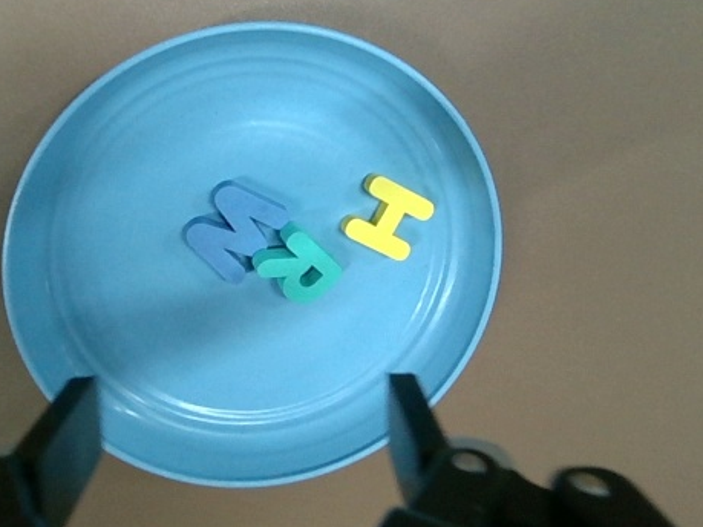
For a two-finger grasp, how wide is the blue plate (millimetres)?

roughly 195 mm

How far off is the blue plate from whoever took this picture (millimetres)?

The blue plate sits about 267 mm away.

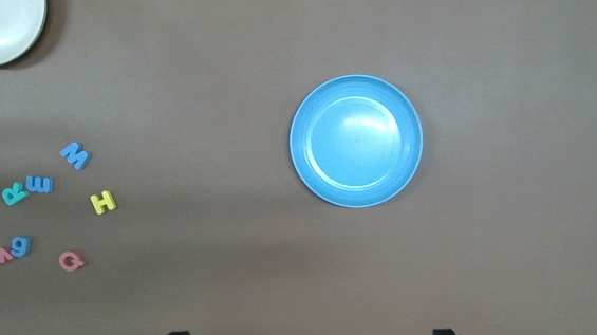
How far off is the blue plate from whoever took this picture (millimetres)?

The blue plate sits about 629 mm away.

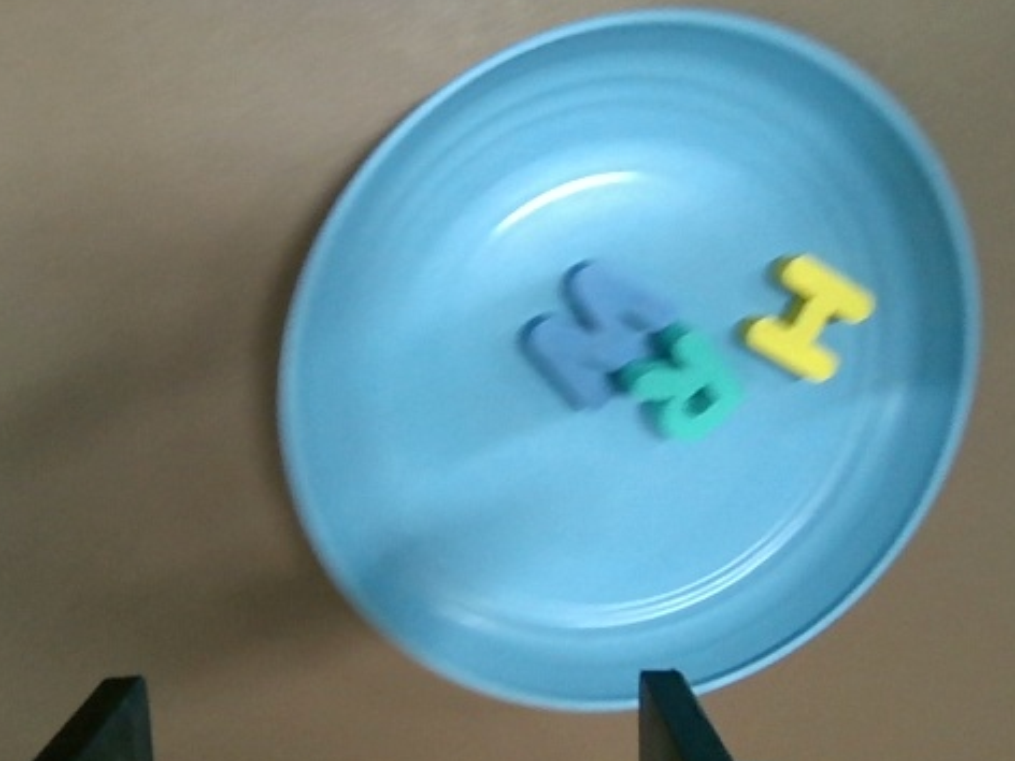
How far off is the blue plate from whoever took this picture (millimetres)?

The blue plate sits about 257 mm away.

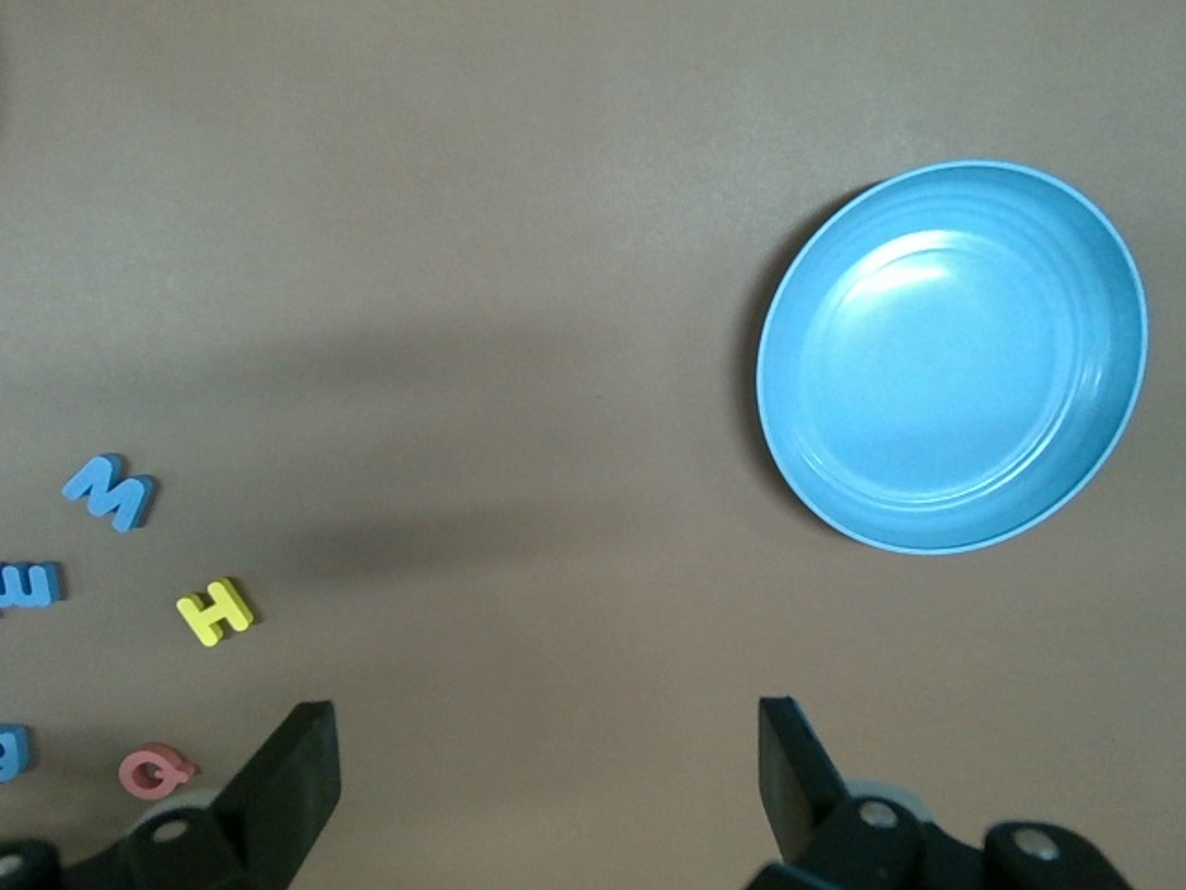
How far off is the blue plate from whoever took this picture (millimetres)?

The blue plate sits about 377 mm away.

